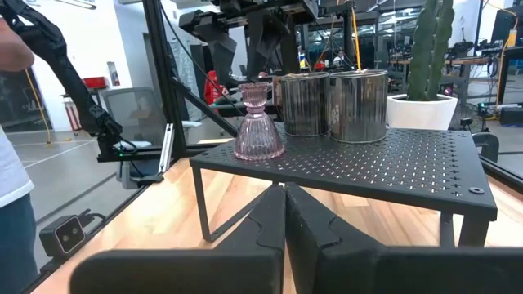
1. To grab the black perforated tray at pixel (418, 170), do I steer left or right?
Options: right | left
right
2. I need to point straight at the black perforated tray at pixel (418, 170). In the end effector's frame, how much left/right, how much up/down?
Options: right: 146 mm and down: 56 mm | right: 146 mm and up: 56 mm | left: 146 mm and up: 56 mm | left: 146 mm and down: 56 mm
right: 146 mm and down: 56 mm
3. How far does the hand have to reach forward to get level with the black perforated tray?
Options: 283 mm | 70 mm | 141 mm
141 mm
